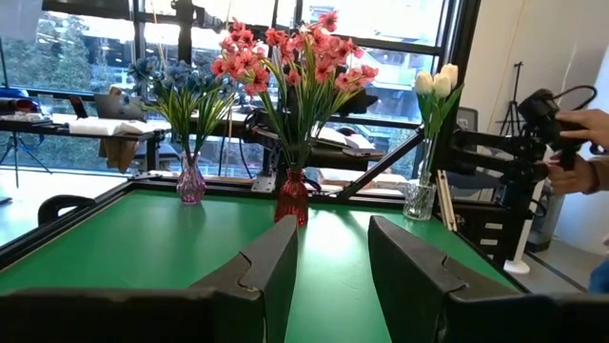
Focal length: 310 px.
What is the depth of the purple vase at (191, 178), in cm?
63.2
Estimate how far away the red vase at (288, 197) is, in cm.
62.0
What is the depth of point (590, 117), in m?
0.588
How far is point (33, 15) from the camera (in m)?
2.703
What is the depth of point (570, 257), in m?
2.539
